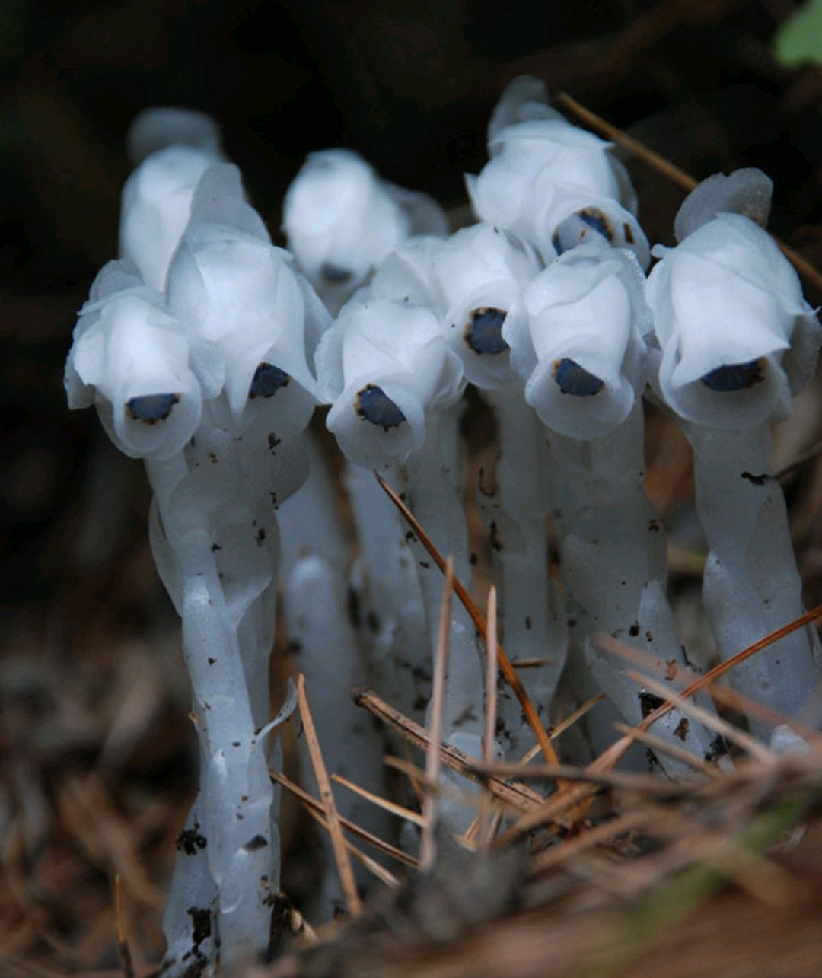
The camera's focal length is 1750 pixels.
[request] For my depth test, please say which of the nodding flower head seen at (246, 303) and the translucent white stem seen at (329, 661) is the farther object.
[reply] The translucent white stem
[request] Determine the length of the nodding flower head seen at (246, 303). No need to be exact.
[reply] 2 cm
